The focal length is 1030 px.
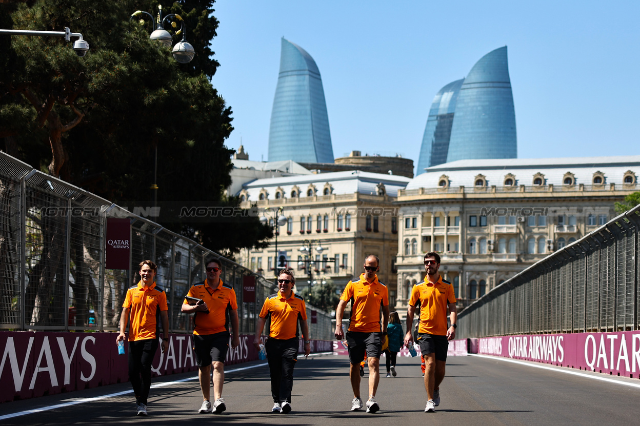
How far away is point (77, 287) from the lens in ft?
52.9

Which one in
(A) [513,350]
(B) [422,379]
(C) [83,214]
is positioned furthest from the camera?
(A) [513,350]

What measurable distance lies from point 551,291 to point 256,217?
661 inches

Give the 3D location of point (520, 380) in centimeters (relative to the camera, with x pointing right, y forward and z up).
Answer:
(375, 1927, -314)

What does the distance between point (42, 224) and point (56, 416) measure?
4009mm

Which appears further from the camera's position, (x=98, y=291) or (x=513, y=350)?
(x=513, y=350)

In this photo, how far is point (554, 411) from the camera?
38.2 ft

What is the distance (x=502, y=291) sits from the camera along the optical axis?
45.9m

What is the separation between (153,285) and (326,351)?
193ft

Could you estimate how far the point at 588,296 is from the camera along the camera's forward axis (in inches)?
985

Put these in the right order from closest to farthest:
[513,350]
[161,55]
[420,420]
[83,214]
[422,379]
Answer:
[420,420] → [83,214] → [422,379] → [161,55] → [513,350]

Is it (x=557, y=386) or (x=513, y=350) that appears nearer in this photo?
(x=557, y=386)

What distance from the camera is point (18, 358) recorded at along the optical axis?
12807mm

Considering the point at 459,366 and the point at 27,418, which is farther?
the point at 459,366

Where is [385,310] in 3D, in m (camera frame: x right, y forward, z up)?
(0.77, 12.02, -1.14)

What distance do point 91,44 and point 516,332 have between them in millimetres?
20678

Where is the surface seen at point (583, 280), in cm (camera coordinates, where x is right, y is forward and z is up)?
(662, 2591, -170)

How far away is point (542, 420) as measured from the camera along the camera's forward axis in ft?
34.5

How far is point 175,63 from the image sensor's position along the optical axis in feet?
101

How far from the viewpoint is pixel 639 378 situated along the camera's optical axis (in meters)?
18.6

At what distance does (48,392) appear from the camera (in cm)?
1378

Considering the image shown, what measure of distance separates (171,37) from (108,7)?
279 cm

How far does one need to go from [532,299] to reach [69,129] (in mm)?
16481
